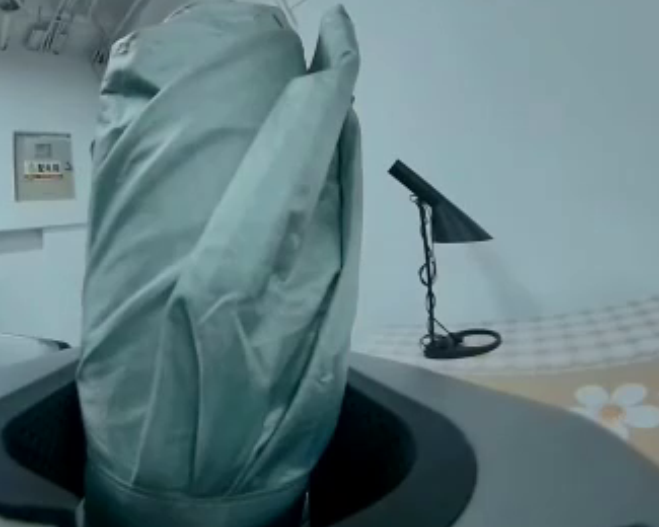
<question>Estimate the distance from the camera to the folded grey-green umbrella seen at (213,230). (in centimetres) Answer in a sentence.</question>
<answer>The range from the camera to the folded grey-green umbrella seen at (213,230) is 7.0 cm.</answer>
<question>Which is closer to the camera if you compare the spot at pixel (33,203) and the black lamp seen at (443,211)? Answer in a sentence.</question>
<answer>Comparing the spot at pixel (33,203) and the black lamp seen at (443,211), the smaller distance from the camera belongs to the black lamp seen at (443,211).</answer>
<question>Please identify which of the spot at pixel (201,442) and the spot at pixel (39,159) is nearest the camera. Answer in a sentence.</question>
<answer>Weighing the spot at pixel (201,442) against the spot at pixel (39,159) for camera distance, the nearer is the spot at pixel (201,442).</answer>
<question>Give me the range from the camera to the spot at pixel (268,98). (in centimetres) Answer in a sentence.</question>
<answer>The range from the camera to the spot at pixel (268,98) is 7.9 cm.</answer>
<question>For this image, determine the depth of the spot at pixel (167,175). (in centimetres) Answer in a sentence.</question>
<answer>Along the camera's viewing axis, the spot at pixel (167,175) is 6.6 cm out.</answer>
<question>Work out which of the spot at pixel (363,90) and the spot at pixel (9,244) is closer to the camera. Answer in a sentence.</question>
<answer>The nearer to the camera, of the spot at pixel (363,90) and the spot at pixel (9,244), is the spot at pixel (363,90).</answer>
